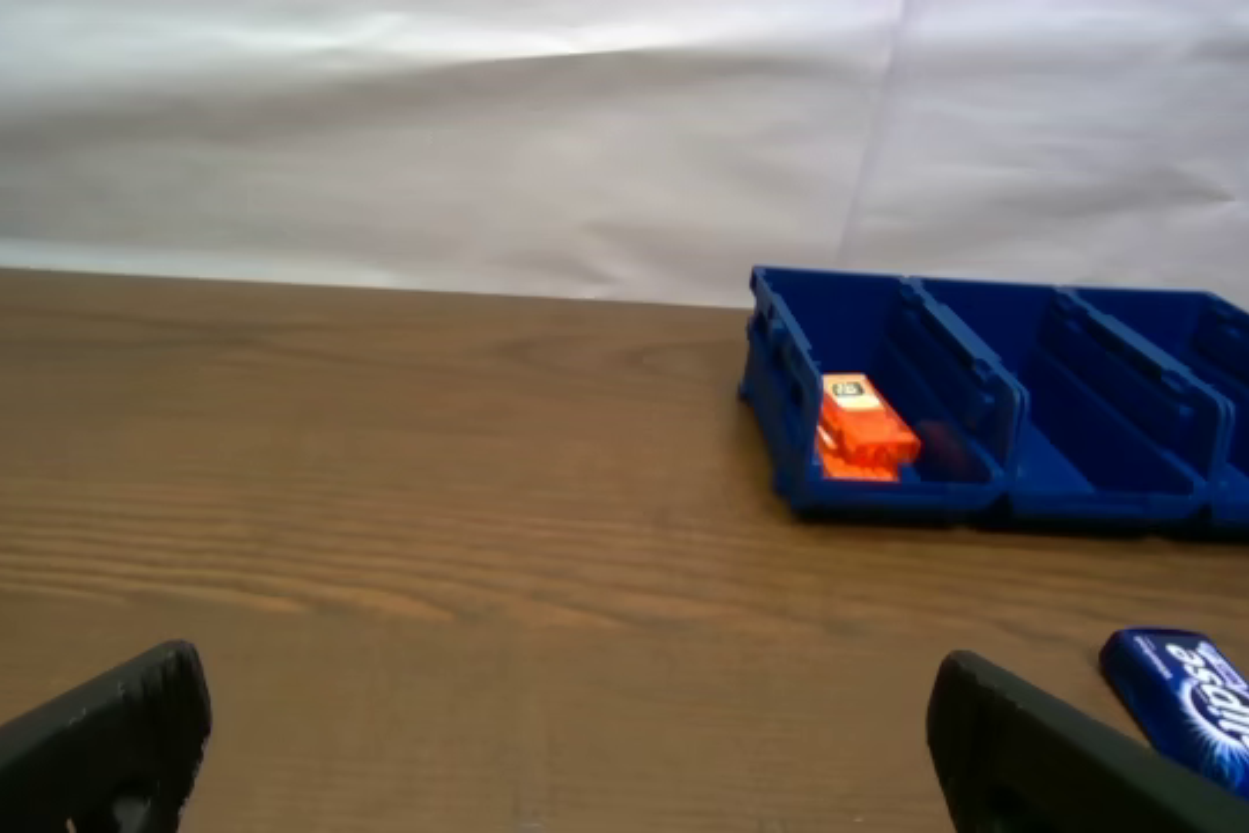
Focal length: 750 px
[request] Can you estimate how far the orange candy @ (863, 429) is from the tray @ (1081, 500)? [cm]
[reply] 10.9cm
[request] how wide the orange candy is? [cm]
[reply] 4.6cm
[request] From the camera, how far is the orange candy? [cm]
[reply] 38.6cm
